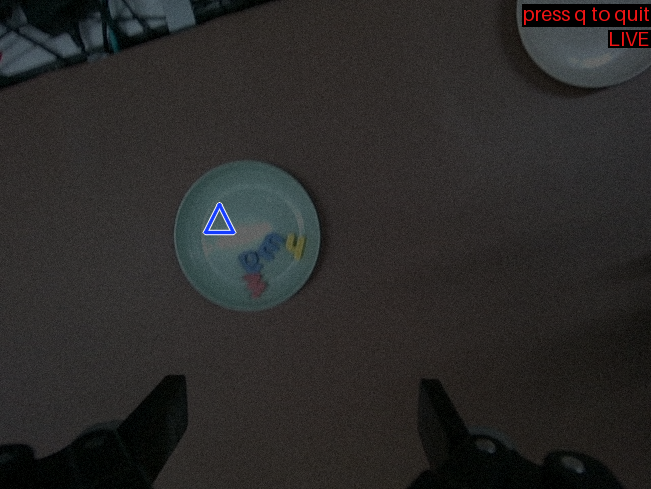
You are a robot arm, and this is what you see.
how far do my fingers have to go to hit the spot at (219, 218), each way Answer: left 0.143m, then up 0.070m, then forward 0.393m
